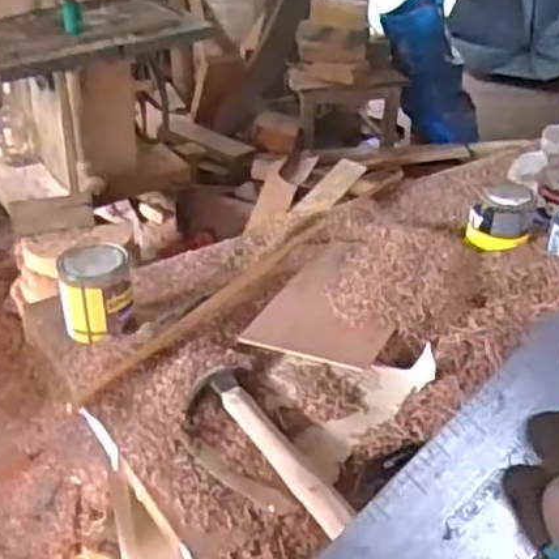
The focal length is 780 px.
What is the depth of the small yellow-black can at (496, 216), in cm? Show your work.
Endpoints: (468, 216), (535, 216)
Real size ≈ 11.6 cm
Apparent size = 535 - 468 = 67 px
Depth = focal length × real size / apparent size = 780 × 11.6 / 67 = 135.0 cm
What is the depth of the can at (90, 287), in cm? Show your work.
Endpoints: (95, 242), (95, 341)
Real size ≈ 14.1 cm
Apparent size = 341 - 242 = 99 px
Depth = focal length × real size / apparent size = 780 × 14.1 / 99 = 111.1 cm
